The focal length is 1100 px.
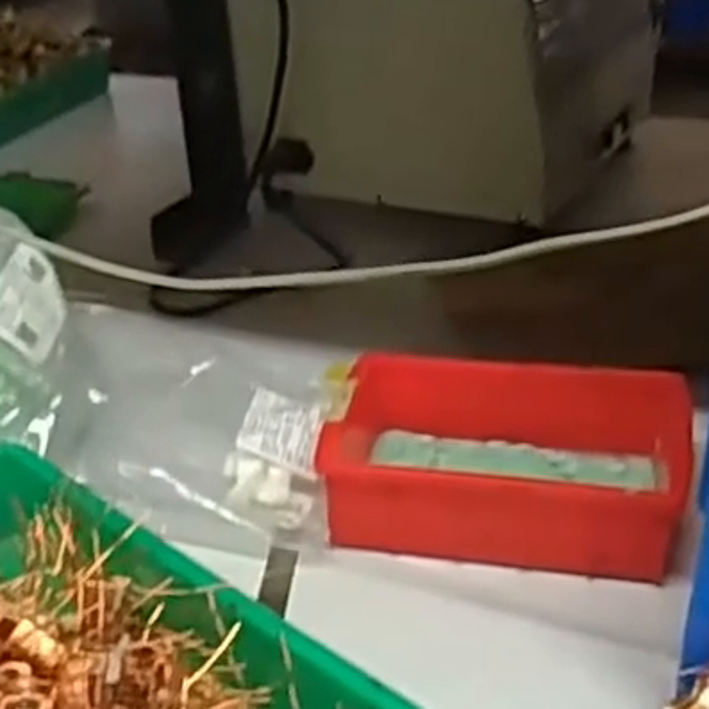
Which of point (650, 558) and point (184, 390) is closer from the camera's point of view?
point (650, 558)

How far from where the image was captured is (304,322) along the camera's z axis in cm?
97.6

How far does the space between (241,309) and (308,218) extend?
159 mm

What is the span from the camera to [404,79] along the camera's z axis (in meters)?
0.954

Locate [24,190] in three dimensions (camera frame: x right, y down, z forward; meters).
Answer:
(-0.320, -0.157, 1.065)

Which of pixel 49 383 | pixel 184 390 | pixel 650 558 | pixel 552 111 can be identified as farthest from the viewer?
pixel 552 111

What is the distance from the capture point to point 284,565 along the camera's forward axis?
625 mm

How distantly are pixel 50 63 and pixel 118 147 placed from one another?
148 millimetres

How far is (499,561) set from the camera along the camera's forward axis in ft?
1.983

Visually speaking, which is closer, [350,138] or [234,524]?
[234,524]

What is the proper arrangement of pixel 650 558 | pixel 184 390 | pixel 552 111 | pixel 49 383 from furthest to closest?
pixel 552 111, pixel 184 390, pixel 49 383, pixel 650 558

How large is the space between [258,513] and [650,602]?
0.225 metres

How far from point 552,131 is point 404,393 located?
0.325 meters

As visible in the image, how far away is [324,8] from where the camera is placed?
3.143 ft

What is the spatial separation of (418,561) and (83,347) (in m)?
0.291

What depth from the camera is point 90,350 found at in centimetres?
75.7

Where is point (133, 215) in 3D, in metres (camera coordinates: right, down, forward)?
(-0.216, -0.134, 1.074)

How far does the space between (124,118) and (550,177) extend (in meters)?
0.702

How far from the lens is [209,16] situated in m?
0.994

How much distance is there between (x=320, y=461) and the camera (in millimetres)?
609

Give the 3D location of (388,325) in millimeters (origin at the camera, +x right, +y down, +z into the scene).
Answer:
(30, -25, 1028)

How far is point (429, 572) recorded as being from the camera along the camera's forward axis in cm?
61.9
